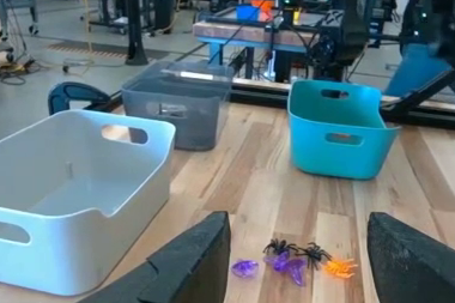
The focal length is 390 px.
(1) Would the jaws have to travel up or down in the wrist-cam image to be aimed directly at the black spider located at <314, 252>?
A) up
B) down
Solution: B)
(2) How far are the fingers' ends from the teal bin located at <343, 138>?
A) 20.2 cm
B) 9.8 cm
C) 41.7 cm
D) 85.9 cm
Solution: C)
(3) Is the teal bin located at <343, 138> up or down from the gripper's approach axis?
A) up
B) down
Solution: B)
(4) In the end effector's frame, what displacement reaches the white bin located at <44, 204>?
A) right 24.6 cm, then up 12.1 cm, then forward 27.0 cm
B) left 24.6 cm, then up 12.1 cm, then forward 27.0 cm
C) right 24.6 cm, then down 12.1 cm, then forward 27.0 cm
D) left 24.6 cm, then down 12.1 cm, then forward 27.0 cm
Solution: D)
